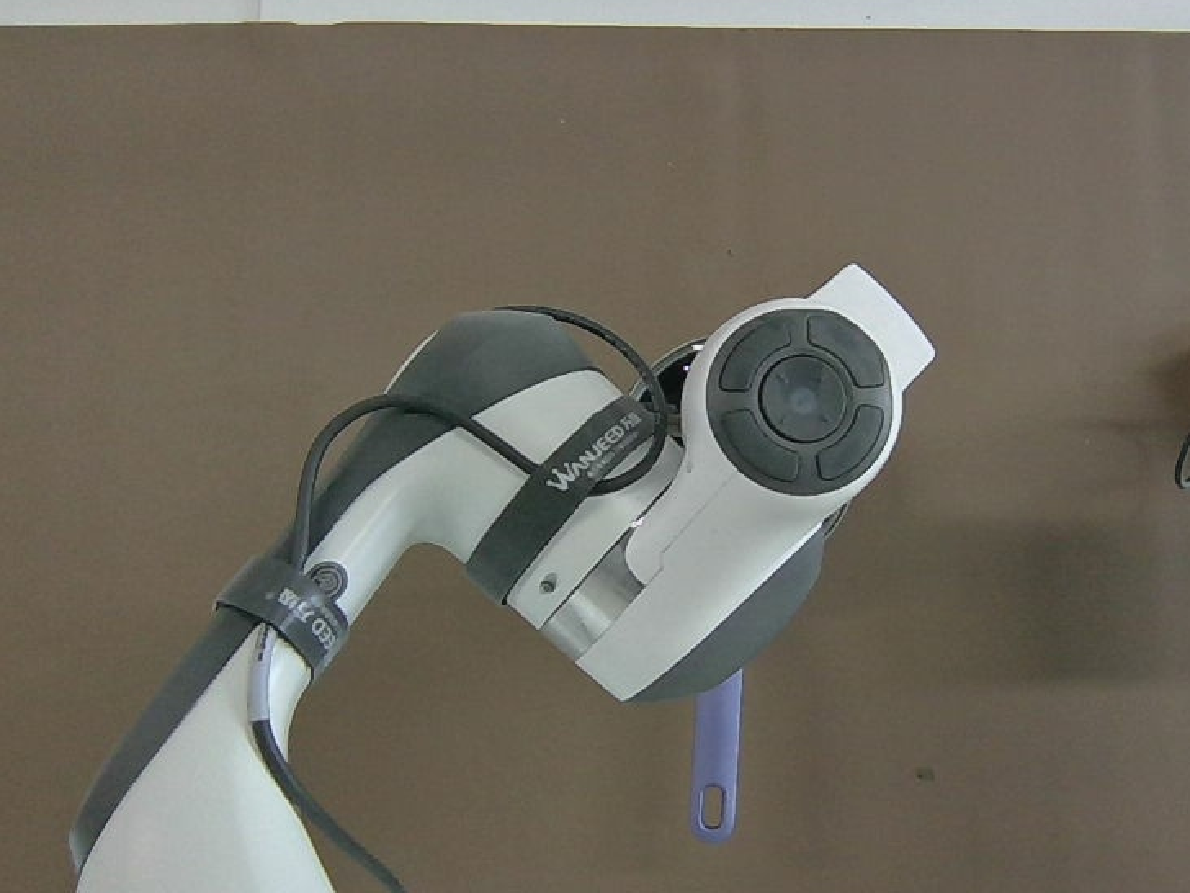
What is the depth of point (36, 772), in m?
0.829
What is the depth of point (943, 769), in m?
0.852
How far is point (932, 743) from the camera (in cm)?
85.3
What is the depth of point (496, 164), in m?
0.914
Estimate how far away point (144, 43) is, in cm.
92.8
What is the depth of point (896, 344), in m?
0.556
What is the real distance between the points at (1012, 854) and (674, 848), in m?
0.256
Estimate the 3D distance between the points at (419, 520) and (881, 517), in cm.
50.7
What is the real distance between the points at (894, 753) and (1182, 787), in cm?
22.1
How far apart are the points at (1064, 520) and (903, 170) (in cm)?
31.3
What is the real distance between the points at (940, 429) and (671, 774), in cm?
33.9
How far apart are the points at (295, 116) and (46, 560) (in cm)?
40.0
